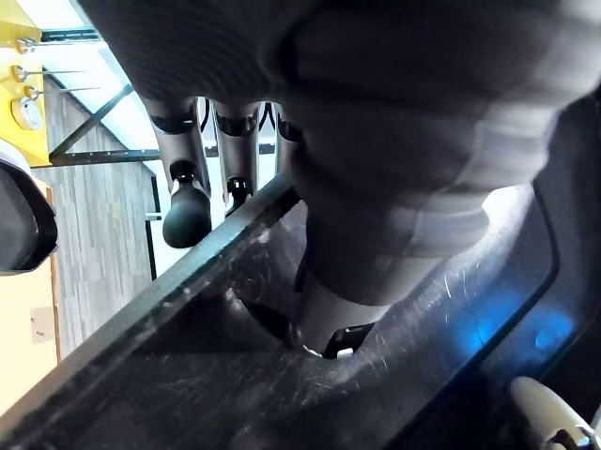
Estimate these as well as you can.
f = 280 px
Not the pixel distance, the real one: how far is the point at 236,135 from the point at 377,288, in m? 0.098 m
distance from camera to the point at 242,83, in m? 0.064 m
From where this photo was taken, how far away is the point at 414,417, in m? 0.148 m
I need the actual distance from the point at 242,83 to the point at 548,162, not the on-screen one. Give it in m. 0.175 m
